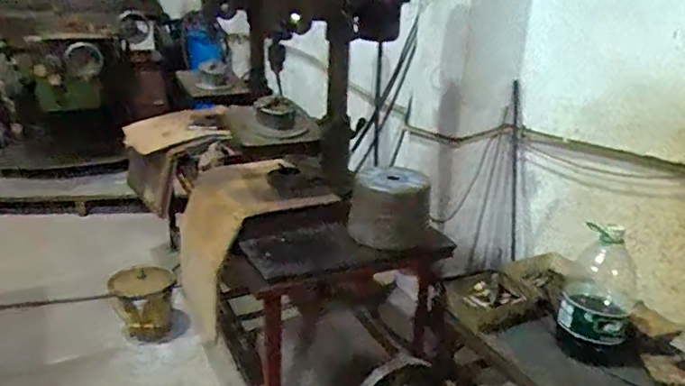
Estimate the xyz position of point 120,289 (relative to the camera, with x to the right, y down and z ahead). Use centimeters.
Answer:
(-89.5, 38.7, 220.7)

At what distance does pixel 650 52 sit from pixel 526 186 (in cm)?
67.2

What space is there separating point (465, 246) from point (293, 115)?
100.6 cm

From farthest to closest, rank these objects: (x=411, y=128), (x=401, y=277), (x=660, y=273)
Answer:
(x=401, y=277), (x=411, y=128), (x=660, y=273)

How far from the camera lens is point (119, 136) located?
8.941 feet

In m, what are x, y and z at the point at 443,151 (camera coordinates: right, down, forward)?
(0.425, -0.172, 2.296)

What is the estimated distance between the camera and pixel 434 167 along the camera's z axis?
2.330 metres

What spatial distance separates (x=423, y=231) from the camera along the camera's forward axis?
1589mm

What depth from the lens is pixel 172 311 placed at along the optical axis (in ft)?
7.374

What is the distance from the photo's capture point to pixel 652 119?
171.0cm

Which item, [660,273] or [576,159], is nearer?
[660,273]

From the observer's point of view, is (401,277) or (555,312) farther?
(401,277)

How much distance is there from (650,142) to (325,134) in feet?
3.415

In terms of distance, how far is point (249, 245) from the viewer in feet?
5.560

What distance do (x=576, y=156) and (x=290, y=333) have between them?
1.351m

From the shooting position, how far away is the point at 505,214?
88.63 inches

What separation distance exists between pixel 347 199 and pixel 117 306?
3.813ft

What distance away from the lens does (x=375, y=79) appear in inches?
80.54

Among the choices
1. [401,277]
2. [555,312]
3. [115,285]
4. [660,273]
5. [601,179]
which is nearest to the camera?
[555,312]

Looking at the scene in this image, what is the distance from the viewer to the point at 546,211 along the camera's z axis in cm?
214.3

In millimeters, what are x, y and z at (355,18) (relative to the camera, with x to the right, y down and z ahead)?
(44, -588, 1848)

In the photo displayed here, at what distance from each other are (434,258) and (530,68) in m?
0.924

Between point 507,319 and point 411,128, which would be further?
point 411,128
